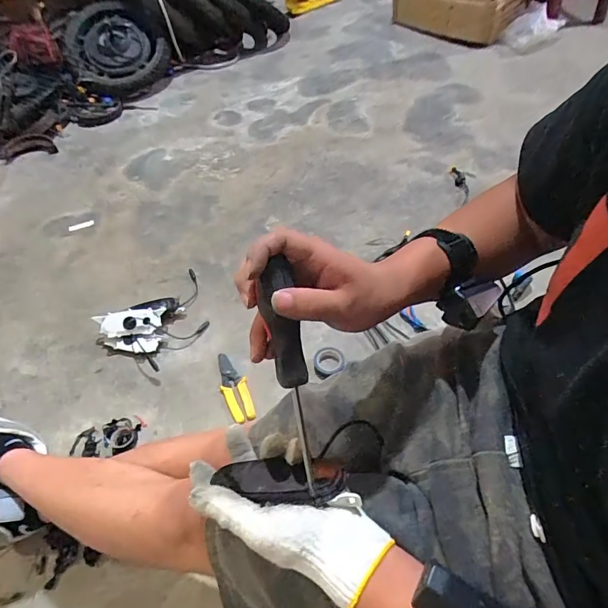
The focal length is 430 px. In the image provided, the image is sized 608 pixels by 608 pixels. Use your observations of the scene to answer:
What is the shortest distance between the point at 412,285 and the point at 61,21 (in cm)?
189.8

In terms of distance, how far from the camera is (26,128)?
1.410m

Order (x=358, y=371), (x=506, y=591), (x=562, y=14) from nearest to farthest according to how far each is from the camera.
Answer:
(x=506, y=591)
(x=358, y=371)
(x=562, y=14)

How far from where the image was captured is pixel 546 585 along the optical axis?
31.0 centimetres

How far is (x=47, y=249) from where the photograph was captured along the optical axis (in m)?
1.079

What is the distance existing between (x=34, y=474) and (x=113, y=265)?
58.1 cm

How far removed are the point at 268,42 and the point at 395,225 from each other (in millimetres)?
1168

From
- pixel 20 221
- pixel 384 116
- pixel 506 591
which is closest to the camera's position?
pixel 506 591

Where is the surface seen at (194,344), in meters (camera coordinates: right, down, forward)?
(-0.237, 0.087, 0.921)

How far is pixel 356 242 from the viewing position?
109.5 centimetres

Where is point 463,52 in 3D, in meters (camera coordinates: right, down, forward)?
(0.661, -1.041, 1.808)

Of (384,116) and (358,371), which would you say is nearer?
(358,371)

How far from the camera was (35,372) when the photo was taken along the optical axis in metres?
0.906

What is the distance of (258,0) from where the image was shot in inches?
72.84

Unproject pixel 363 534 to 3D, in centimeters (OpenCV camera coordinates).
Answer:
(4.9, 19.0, 34.8)

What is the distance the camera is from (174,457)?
0.611 m

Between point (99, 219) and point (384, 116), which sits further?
point (384, 116)

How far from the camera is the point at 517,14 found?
1.740 meters

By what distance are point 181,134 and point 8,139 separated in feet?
1.822

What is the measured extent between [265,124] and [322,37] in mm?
702

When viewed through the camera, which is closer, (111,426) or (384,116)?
(111,426)

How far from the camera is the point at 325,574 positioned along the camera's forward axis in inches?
12.95

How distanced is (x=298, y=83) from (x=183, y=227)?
2.677ft
